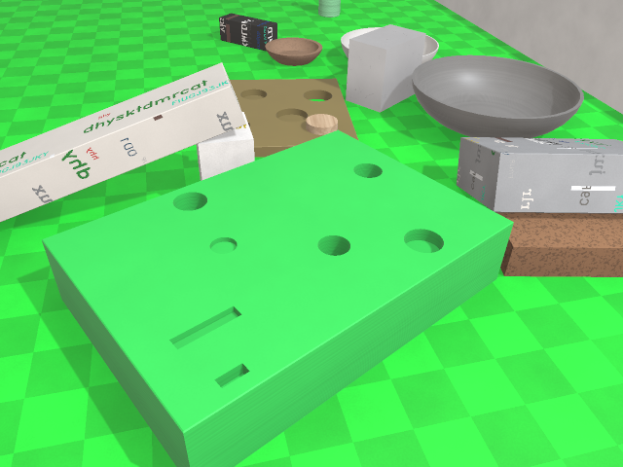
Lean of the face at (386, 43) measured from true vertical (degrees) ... 89°
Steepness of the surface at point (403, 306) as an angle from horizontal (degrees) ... 90°
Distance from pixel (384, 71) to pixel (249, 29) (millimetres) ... 233 mm
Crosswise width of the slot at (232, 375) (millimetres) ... 5 mm
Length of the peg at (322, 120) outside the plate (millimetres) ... 7 mm
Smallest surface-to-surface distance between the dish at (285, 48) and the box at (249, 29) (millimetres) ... 10 mm
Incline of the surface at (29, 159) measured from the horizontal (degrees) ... 18°
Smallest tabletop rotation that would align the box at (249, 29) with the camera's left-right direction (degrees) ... 32°
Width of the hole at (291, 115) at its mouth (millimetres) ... 29 mm
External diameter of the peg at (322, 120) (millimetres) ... 28 mm
